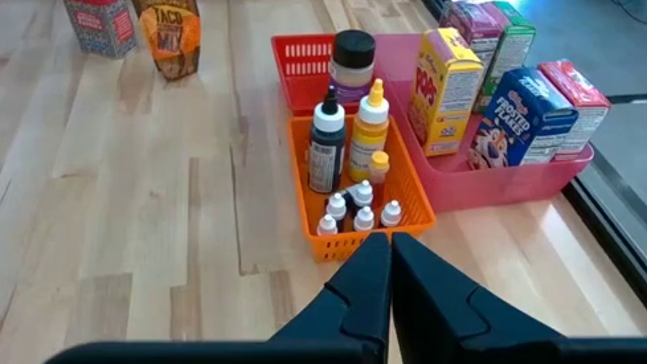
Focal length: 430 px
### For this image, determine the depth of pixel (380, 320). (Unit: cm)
About 6.3 centimeters.

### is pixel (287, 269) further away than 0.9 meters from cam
No.

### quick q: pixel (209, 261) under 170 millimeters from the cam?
No.

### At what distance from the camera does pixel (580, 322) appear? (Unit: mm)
It's roughly 364 millimeters from the lens.

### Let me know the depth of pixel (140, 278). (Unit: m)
That's 0.377 meters.

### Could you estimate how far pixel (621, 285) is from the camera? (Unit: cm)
About 39.0 centimeters.

